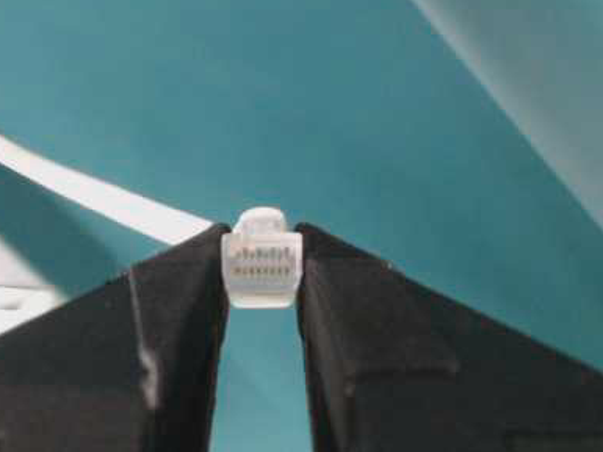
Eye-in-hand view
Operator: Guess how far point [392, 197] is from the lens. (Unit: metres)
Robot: Close to 0.316m.
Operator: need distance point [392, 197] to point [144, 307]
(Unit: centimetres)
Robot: The distance is about 21.7cm.
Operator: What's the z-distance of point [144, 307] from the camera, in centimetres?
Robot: Estimated at 10.4cm.
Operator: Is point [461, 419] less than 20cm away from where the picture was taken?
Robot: yes
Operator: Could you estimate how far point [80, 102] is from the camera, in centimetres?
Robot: 29.7cm.
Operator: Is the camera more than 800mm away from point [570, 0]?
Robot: no
